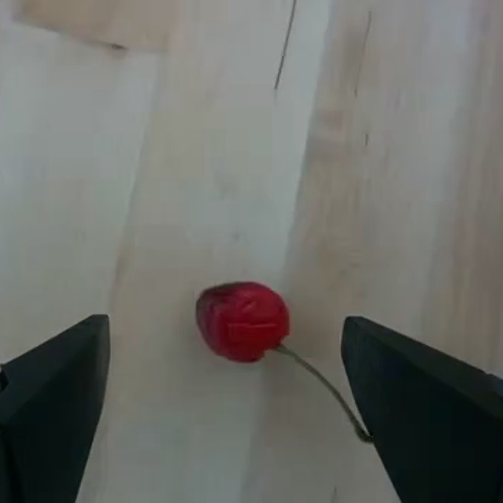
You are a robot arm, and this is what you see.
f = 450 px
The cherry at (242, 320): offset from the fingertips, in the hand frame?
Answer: Right 4 mm, up 1 mm, forward 4 mm.
